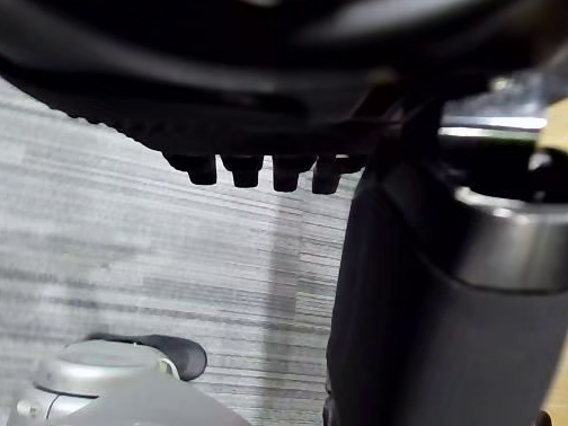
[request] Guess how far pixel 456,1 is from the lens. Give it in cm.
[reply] 4.2
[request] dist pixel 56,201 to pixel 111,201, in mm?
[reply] 86
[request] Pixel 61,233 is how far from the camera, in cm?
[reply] 56.3
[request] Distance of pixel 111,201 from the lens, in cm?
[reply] 59.8
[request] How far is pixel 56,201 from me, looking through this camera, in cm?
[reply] 57.4
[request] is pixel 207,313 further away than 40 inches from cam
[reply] nope
